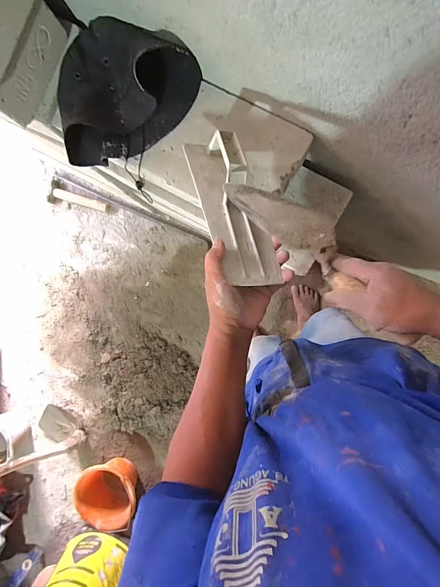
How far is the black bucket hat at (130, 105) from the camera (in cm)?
55.6
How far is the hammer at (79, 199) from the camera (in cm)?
130.0
